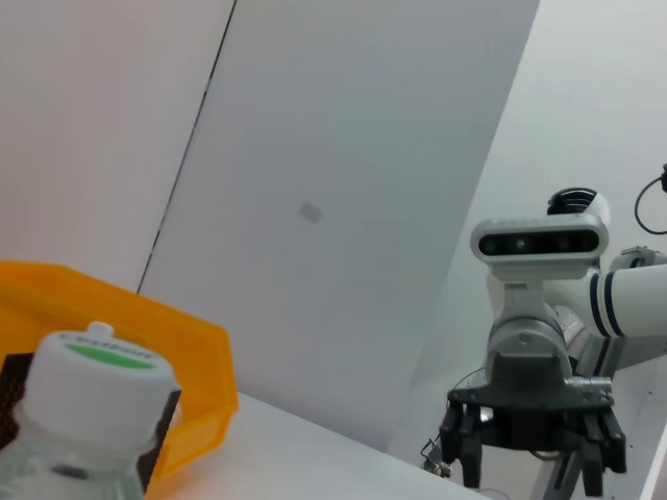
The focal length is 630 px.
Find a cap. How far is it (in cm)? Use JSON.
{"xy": [98, 390], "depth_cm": 13.8}
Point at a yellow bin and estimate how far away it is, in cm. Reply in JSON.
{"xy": [45, 299], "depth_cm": 46.1}
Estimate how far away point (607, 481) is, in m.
1.85
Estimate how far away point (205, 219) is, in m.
0.89
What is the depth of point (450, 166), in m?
0.84
